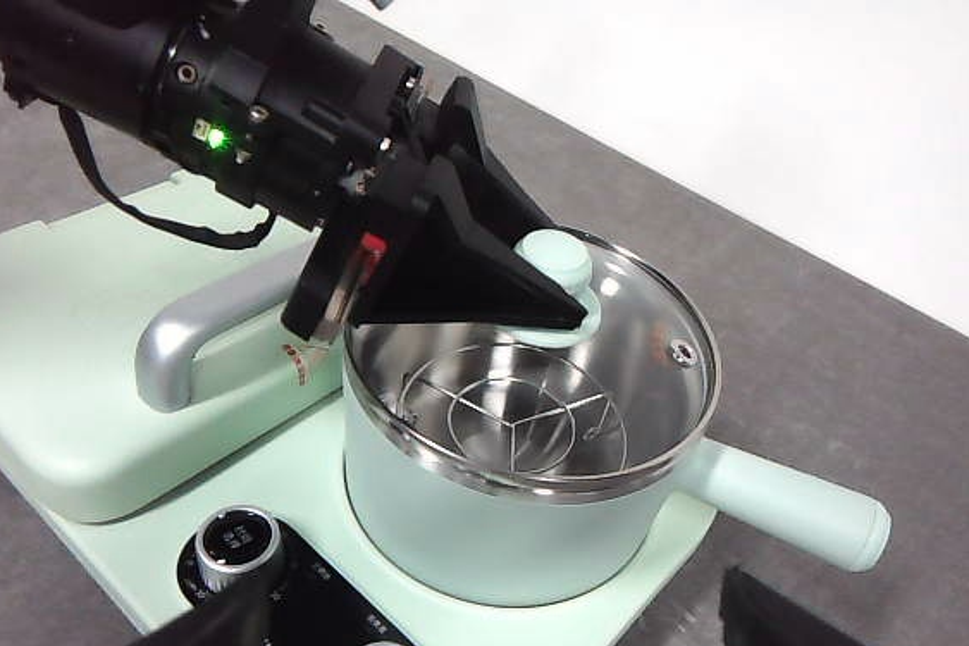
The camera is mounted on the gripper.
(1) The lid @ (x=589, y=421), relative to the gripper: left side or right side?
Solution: right
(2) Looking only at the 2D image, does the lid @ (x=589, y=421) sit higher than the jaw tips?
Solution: yes
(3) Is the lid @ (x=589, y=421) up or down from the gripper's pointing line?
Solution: down
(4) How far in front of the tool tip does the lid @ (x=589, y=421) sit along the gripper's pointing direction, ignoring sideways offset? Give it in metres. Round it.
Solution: 0.22 m
